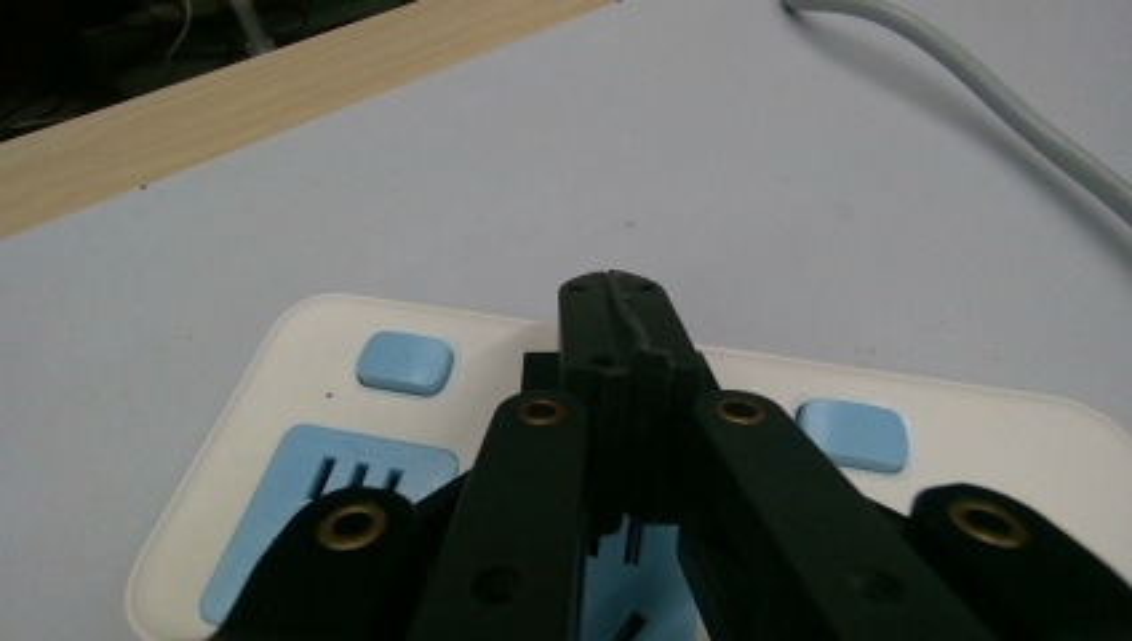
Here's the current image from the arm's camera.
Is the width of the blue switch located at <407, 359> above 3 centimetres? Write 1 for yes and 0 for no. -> 0
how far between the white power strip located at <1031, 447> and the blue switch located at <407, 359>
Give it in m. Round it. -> Somewhere around 0.12 metres.
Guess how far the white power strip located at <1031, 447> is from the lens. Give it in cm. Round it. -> It's about 10 centimetres away.
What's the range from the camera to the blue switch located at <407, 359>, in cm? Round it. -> About 11 centimetres from the camera.
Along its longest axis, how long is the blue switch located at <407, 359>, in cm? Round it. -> around 2 centimetres
